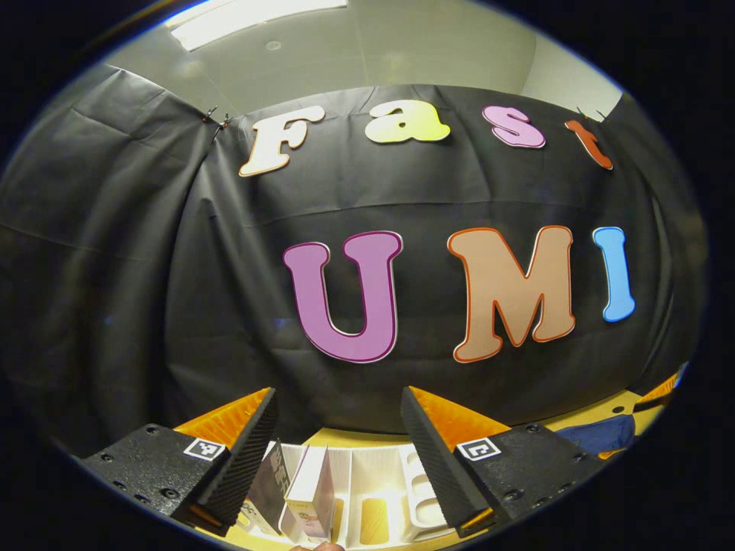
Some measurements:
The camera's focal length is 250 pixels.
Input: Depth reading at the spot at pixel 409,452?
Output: 0.299 m
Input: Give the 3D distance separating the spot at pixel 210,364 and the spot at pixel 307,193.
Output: 0.609 m
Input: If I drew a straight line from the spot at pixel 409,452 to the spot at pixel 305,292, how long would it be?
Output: 0.461 m
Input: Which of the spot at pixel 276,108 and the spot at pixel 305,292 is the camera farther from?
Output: the spot at pixel 276,108
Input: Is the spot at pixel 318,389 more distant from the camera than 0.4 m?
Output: yes
